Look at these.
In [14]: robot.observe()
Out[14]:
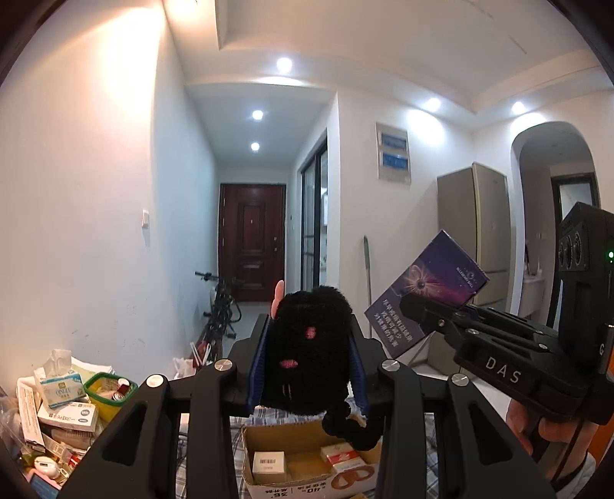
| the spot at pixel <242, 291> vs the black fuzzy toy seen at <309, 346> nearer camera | The black fuzzy toy seen at <309, 346>. |
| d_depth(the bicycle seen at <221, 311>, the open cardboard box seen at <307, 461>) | 2.01 metres. |
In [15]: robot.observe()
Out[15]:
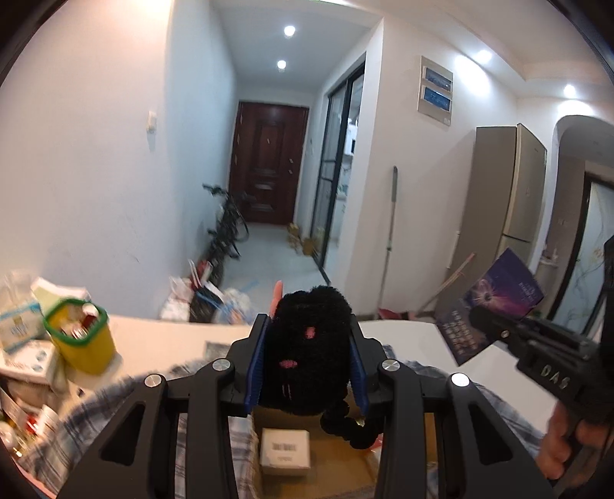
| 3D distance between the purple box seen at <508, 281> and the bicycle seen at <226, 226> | 2.31 metres. |
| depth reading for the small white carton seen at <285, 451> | 0.19 metres. |
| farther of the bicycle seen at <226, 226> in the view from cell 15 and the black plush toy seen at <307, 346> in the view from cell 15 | The bicycle. |
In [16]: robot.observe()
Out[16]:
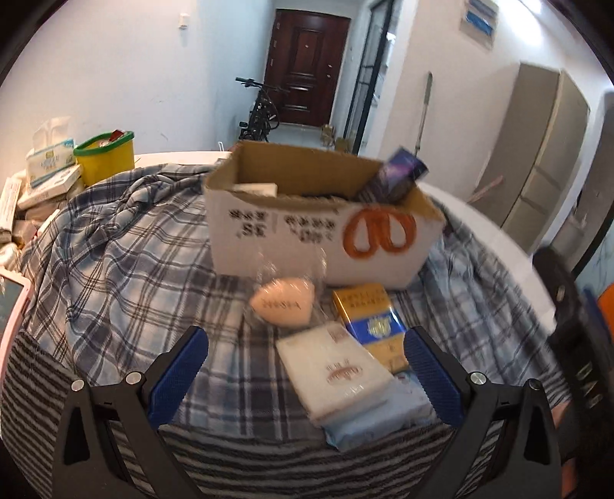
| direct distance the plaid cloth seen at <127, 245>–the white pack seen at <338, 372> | 0.28 metres. |
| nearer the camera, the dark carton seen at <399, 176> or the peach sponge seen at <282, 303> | The peach sponge. |
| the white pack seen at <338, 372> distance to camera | 0.13 metres. |
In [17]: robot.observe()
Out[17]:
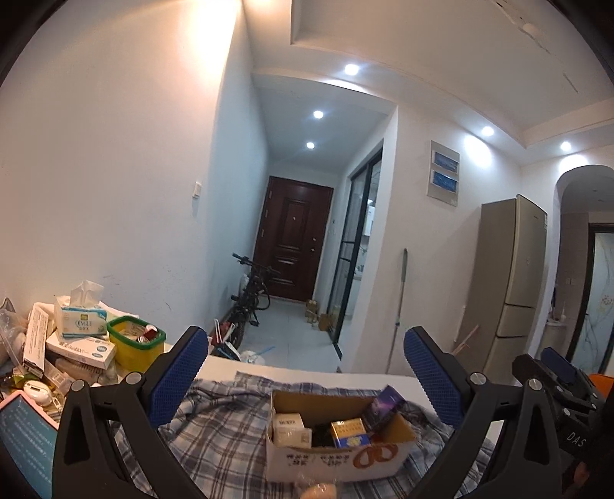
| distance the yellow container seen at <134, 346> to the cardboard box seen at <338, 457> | 0.42 metres. |
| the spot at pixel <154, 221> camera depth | 0.88 metres. |
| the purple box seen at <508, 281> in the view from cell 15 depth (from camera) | 0.13 metres. |
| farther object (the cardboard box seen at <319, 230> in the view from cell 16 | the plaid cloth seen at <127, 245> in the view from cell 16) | The plaid cloth. |
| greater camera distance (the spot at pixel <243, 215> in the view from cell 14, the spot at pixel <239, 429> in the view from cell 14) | The spot at pixel <243, 215> in the view from cell 14. |
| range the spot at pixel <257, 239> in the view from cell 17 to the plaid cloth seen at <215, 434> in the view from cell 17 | 4.05 metres. |
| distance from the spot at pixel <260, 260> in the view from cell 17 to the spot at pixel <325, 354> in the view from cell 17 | 2.35 metres. |
